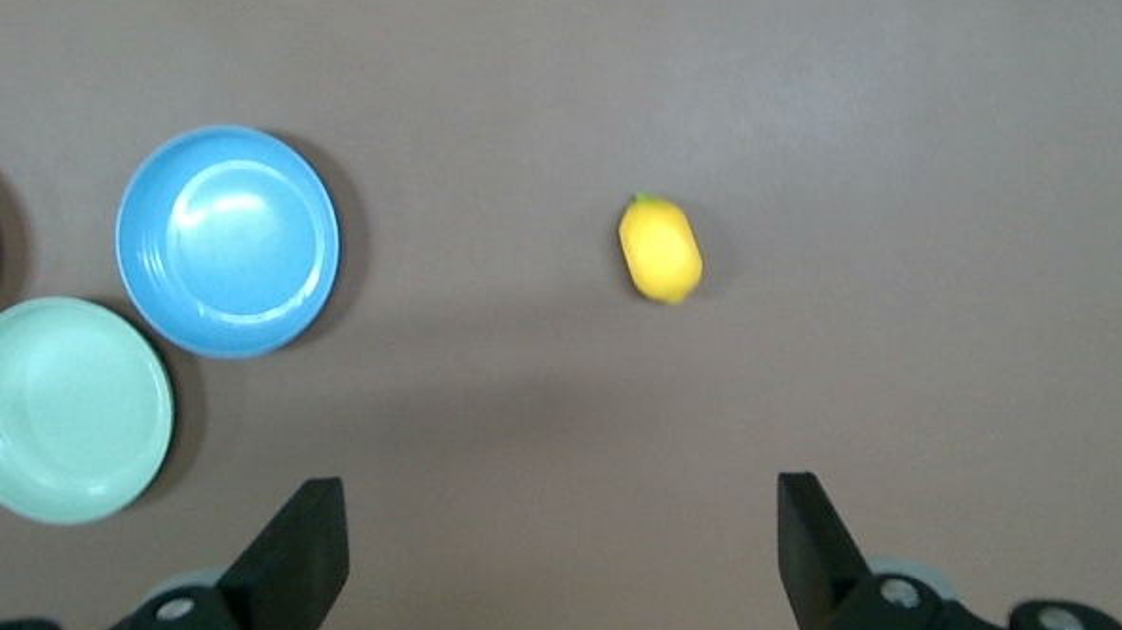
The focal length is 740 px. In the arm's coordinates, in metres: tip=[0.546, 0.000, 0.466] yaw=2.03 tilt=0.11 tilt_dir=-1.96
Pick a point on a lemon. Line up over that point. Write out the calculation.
Lemon: pixel (659, 247)
Where the gripper would land: (633, 275)
Error right in the image ~ 0.021 m
Error up in the image ~ 0.023 m
Image right, in the arm's axes = (cos(yaw), sin(yaw)) = (cos(2.03), sin(2.03)) = (-0.443, 0.896)
Image up, in the arm's axes = (-sin(yaw), cos(yaw)) = (-0.896, -0.443)
Move = error right * image right + error up * image up = 0.021 * (-0.443, 0.896) + 0.023 * (-0.896, -0.443) = (-0.030, 0.009) m
New position = tip + move = (0.546, 0.000) + (-0.030, 0.009) = (0.516, 0.009) m
Length of the move = sqrt((-0.030)**2 + 0.009**2) = 0.031 m
Lined up before moving (within 0.02 m)? 0.031 >= 0.02, so no
